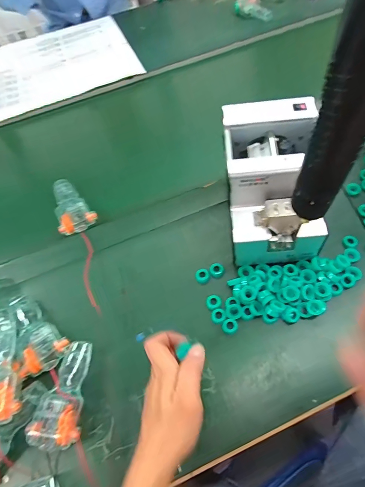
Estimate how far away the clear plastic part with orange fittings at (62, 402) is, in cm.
38.4
